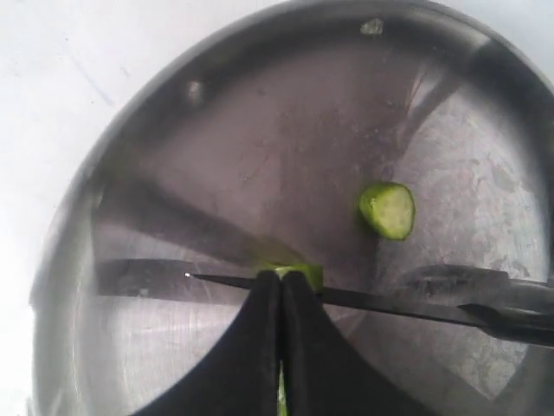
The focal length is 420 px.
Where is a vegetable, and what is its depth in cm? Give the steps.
Position in the image: (387, 207)
Edges: (360, 211), (415, 211)
Apparent span = 415 - 360 = 55 px
True span ≈ 2.2 cm
Depth = focal length × true span / apparent span = 420 × 2.2 / 55 = 16.8 cm
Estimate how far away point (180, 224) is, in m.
0.155
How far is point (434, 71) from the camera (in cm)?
18.6
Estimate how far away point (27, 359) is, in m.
0.144
